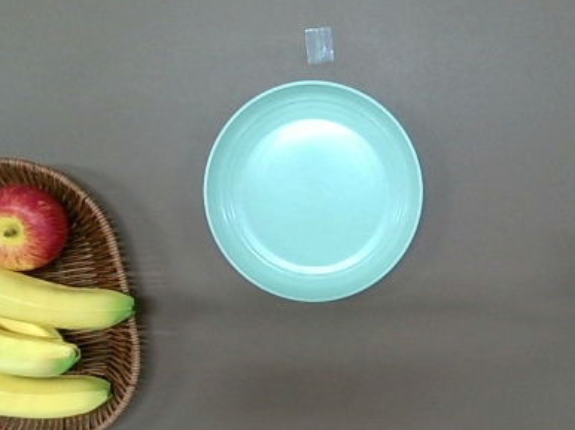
Please tell me the depth of the apple seen at <18, 220> as seen from the camera. Tell me briefly.
Answer: The depth is 49.0 centimeters.
Range to the plate seen at <313, 191>? Tell me briefly.
Answer: 53.8 centimeters.
Width of the plate seen at <313, 191> please. Tell me briefly.
Answer: That'd be about 19.6 centimeters.
